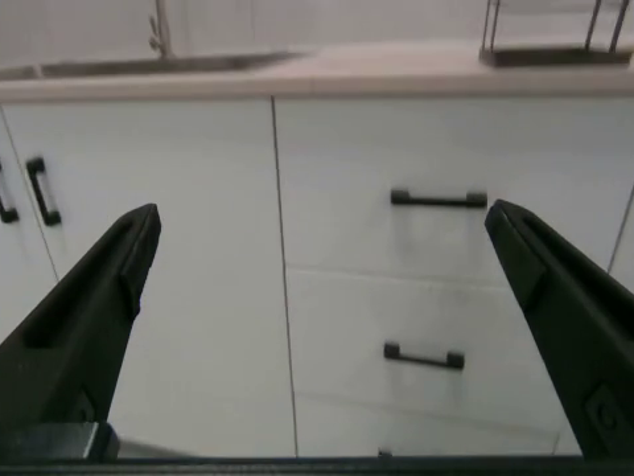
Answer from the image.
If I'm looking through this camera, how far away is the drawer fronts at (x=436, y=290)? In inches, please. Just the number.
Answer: 20.5
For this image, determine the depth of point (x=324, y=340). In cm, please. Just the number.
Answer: 59.1
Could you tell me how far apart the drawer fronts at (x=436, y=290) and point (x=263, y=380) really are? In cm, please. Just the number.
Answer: 29.9
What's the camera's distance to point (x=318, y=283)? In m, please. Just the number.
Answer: 0.557
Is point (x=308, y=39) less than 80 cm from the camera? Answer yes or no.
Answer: no
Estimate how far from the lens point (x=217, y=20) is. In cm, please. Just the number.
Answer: 105.1
